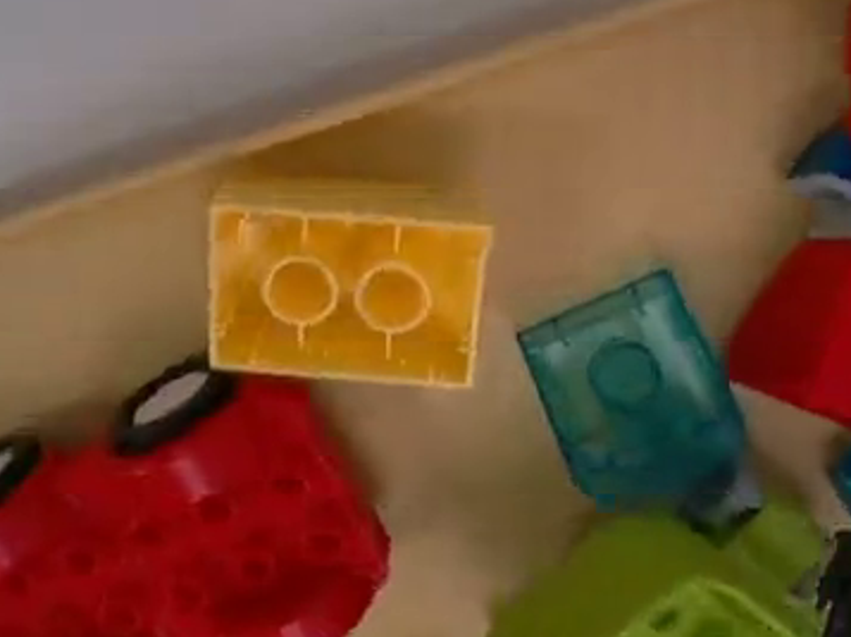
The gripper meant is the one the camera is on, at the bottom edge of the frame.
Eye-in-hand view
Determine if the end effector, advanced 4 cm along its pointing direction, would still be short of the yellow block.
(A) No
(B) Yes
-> B
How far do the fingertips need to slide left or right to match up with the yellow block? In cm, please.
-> 0.4 cm left
